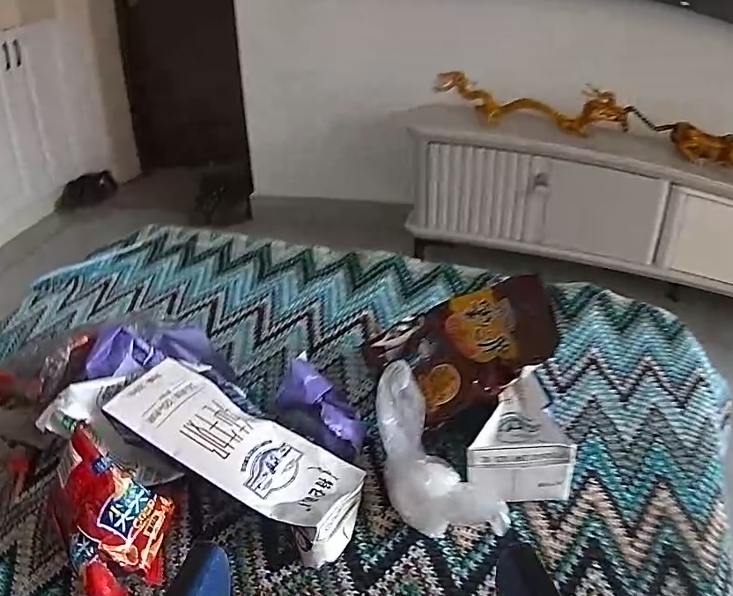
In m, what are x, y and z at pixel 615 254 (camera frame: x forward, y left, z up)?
(1.256, -0.615, 0.131)

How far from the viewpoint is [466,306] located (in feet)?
1.089

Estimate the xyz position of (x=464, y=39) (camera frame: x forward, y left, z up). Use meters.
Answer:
(1.342, -0.259, 0.715)

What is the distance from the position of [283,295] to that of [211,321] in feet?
0.208

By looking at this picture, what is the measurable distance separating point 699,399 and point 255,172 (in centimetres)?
166.0

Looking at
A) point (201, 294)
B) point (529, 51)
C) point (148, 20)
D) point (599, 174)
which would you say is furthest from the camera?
point (148, 20)

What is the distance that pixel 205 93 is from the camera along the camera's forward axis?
229.5cm

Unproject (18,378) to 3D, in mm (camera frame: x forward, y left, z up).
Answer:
(310, 236, -43)

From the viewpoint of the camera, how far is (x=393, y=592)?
0.216 m

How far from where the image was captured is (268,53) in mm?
1550

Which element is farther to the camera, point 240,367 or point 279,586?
point 240,367

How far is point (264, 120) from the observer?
5.505 feet

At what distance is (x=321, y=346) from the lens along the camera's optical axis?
15.09 inches

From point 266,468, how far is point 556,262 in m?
1.289

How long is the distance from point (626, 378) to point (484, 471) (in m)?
0.163

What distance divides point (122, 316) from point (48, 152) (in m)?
2.200

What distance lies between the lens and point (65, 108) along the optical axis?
2.147 meters

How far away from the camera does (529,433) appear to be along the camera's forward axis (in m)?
0.253

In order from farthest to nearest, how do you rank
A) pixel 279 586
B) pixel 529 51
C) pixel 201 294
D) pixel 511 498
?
pixel 529 51 → pixel 201 294 → pixel 511 498 → pixel 279 586

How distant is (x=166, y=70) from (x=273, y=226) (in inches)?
47.90

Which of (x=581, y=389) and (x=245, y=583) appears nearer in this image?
(x=245, y=583)

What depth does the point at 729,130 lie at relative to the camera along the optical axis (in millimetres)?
1225

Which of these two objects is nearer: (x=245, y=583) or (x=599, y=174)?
(x=245, y=583)
